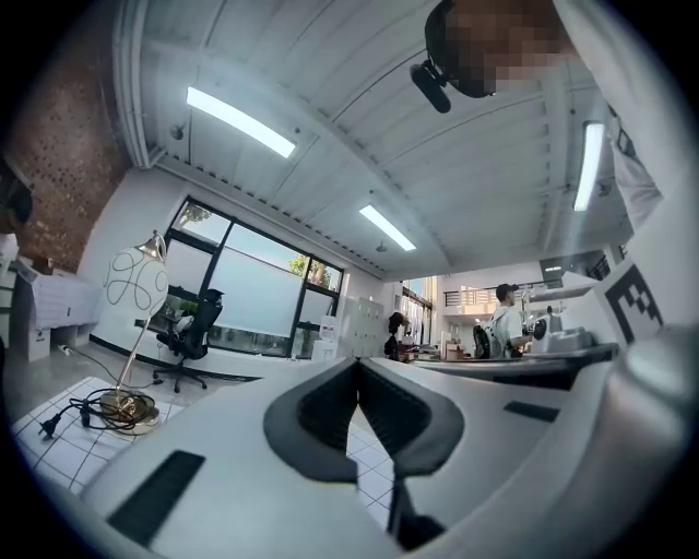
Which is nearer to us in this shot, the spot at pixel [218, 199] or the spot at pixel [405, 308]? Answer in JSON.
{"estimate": "spot at pixel [218, 199]"}
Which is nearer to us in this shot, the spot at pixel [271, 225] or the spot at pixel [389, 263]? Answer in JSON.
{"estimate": "spot at pixel [271, 225]"}
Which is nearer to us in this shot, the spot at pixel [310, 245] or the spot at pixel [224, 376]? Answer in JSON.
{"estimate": "spot at pixel [224, 376]"}
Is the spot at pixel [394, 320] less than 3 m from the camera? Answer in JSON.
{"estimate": false}
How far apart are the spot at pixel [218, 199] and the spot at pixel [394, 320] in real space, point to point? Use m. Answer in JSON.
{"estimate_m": 4.67}
